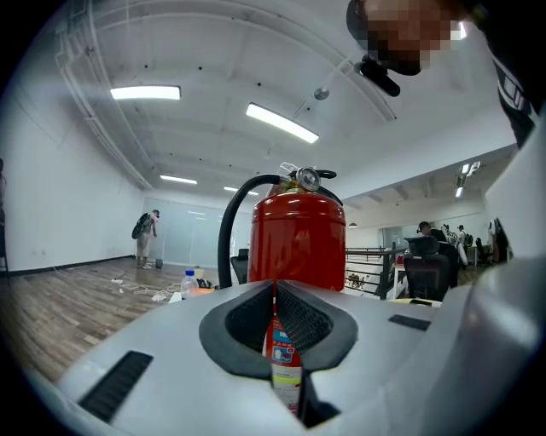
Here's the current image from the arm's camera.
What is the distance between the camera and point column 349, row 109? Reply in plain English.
Point column 349, row 109 is at a depth of 1.91 m.
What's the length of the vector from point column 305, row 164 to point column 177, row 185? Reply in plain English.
Between point column 305, row 164 and point column 177, row 185, the distance is 5.02 m.
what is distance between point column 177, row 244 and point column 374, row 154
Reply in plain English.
Point column 177, row 244 and point column 374, row 154 sit about 6.36 m from each other.
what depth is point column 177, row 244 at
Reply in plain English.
Point column 177, row 244 is at a depth of 4.02 m.
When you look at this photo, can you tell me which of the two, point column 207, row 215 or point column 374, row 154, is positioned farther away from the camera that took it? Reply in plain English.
Of the pair point column 207, row 215 and point column 374, row 154, the one farther out is point column 207, row 215.
